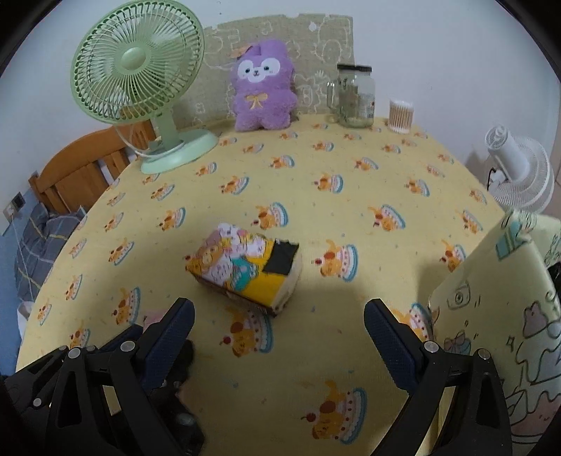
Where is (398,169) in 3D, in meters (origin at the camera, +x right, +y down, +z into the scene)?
(0.169, -0.099, 0.260)

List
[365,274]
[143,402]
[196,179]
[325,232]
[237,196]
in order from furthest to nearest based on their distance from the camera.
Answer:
1. [196,179]
2. [237,196]
3. [325,232]
4. [365,274]
5. [143,402]

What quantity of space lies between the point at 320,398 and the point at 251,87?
1.558ft

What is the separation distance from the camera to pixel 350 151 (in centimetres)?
30.5

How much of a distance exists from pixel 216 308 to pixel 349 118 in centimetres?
42.2

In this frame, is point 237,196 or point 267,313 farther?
point 237,196

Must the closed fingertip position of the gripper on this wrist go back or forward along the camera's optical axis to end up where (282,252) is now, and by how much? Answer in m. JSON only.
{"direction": "forward", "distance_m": 0.020}

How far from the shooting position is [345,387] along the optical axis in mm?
104

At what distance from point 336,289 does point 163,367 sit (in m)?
0.124

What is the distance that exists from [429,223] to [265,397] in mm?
215

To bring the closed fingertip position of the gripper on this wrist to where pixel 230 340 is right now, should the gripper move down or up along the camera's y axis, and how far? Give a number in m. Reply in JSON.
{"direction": "down", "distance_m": 0.031}

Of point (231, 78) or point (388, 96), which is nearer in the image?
point (231, 78)

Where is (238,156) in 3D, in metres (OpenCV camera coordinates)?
(-0.065, -0.135, 0.327)

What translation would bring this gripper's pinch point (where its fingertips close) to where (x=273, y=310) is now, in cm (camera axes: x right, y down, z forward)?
(-0.4, 0.7, 0.2)

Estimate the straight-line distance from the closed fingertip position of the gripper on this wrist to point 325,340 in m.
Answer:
0.041

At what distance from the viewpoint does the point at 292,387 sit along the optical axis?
0.108 metres

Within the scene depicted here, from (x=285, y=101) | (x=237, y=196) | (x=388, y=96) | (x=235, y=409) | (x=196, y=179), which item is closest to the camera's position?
(x=235, y=409)

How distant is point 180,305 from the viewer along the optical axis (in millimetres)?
99

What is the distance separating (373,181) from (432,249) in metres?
0.118

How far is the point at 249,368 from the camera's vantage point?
0.119m

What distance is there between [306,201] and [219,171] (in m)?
0.149

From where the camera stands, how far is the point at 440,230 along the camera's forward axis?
17.7 cm

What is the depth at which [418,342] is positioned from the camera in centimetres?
6.7

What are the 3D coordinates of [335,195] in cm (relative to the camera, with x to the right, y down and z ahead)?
(6.2, -4.9, 22.9)

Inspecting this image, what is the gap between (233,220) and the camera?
218 millimetres

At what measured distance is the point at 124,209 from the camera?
10.52 inches

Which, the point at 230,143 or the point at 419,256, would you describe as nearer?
the point at 419,256
